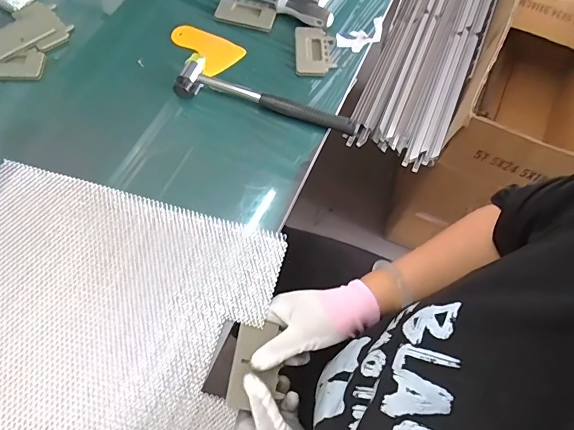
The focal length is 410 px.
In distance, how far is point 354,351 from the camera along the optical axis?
383 mm

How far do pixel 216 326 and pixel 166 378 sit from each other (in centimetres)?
6.7

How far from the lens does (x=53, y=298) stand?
42.2cm

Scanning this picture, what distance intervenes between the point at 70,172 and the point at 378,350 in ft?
2.84

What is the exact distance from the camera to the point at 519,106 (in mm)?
1010

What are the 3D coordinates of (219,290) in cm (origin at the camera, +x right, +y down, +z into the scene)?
(-7.2, 8.2, 43.7)

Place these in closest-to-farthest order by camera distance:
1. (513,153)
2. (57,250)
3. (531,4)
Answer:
(57,250) → (513,153) → (531,4)

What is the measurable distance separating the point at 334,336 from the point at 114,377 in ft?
0.71

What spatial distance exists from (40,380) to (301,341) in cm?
25.4

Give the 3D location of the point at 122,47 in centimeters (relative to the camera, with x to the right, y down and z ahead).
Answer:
(-33.4, -34.0, 82.6)

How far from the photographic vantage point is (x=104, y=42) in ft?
2.68

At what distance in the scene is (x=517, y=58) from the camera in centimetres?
95.6

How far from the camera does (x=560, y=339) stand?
225 millimetres

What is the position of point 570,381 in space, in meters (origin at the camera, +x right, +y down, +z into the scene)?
(0.149, 0.088, 0.214)

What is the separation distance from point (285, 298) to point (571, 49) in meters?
0.92

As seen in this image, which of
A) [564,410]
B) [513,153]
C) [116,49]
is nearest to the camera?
[564,410]

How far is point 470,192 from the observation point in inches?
29.98

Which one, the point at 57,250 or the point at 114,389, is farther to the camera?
the point at 57,250

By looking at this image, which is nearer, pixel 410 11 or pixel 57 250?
pixel 57 250

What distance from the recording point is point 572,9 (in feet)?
2.94

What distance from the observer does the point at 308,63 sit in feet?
1.88

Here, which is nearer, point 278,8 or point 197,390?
point 197,390

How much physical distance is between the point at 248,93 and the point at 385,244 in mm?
881
